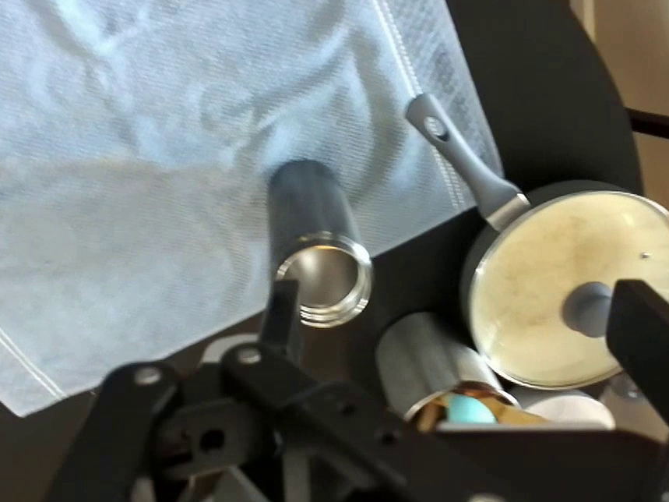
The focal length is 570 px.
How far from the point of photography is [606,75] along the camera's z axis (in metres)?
0.625

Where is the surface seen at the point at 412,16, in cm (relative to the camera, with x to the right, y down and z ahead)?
(7.8, -23.5, 57.2)

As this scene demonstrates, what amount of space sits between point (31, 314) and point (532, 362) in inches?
23.67

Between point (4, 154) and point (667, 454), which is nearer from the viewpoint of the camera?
point (667, 454)

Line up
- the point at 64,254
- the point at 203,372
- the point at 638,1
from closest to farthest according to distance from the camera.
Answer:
1. the point at 203,372
2. the point at 64,254
3. the point at 638,1

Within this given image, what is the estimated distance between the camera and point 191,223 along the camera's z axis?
641 mm

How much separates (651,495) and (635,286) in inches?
3.55

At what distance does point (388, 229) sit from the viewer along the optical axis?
0.675m

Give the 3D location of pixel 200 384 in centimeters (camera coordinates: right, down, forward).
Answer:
(-2.7, 2.7, 11.7)

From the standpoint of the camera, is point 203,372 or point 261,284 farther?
point 261,284

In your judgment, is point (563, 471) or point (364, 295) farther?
point (364, 295)

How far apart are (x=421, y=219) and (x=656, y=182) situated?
671 mm

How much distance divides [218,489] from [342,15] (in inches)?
24.09

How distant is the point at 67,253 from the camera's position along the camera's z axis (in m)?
0.642

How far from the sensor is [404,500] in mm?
73

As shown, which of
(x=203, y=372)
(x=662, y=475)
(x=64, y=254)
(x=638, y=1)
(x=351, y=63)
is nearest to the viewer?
(x=662, y=475)

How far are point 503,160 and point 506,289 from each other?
0.492 ft

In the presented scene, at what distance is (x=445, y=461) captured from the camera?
0.260 feet

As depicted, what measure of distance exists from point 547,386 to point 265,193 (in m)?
0.427

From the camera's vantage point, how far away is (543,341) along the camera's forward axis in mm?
697

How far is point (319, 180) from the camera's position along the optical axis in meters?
0.579

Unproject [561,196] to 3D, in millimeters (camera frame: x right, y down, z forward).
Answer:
(248, -59, 618)

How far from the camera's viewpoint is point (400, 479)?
77 mm
